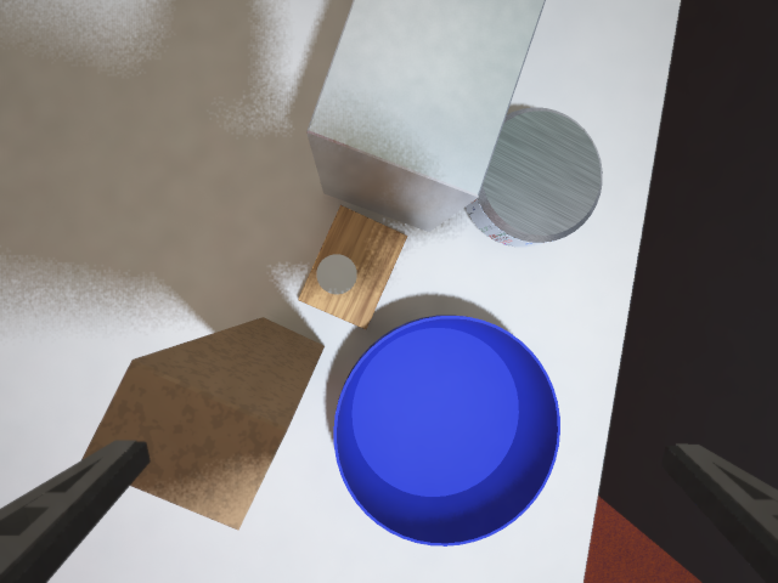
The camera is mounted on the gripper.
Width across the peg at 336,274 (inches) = 0.9 inches
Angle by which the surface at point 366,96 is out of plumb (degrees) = 90°
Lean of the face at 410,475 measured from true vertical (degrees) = 90°
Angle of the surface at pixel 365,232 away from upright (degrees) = 90°
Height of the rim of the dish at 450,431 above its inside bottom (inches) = 1.4 inches
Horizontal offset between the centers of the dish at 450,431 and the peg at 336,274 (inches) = 4.5 inches
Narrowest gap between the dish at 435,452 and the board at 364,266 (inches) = 0.5 inches
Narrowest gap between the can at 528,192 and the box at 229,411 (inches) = 5.2 inches
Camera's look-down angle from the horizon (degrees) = 84°
